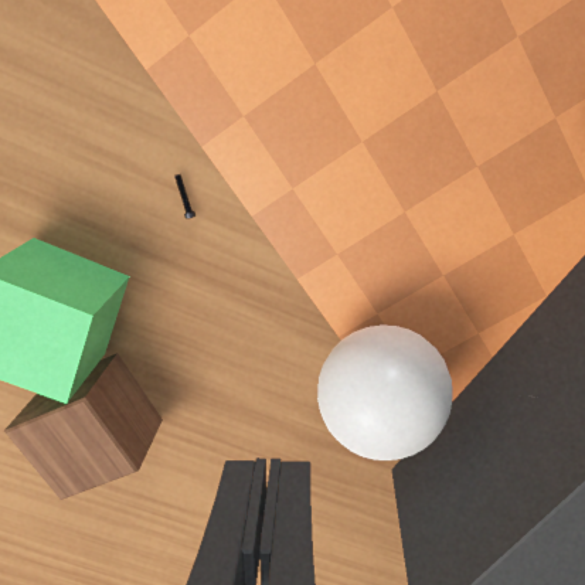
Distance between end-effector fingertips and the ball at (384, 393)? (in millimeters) 94 millimeters
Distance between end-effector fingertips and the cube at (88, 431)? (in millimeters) 141 millimeters
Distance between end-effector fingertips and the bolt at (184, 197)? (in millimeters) 144 millimeters
